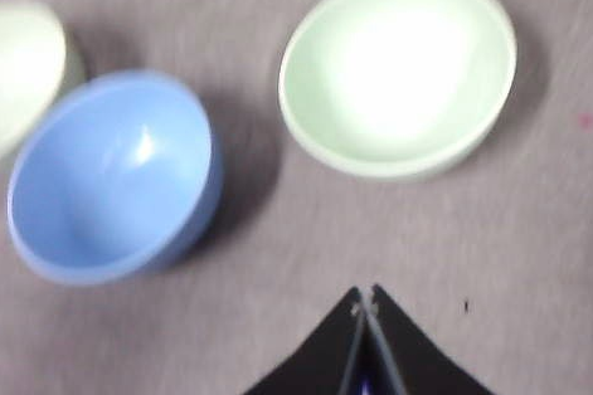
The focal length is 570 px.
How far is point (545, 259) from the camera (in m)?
0.316
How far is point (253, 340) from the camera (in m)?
0.341
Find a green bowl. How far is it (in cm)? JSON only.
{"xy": [397, 68], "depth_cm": 38.0}
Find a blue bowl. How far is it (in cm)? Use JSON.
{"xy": [111, 175], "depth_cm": 40.4}
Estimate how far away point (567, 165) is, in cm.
33.3
